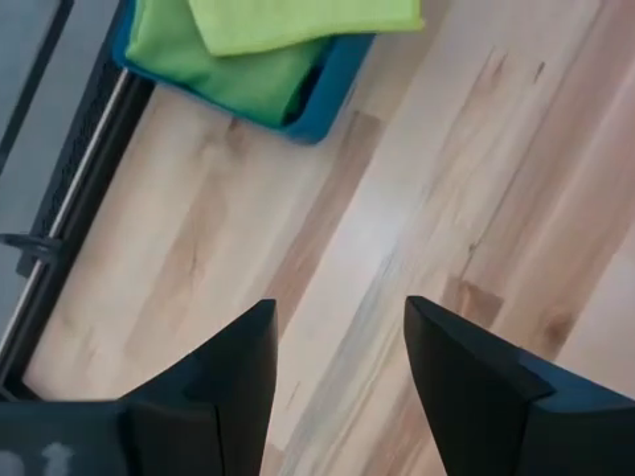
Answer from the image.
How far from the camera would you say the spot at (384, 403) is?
31.5 cm
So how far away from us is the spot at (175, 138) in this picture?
39.4 cm
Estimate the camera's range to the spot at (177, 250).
38.0 cm
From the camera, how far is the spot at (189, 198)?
38.3 cm
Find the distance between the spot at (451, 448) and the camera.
8.1 cm
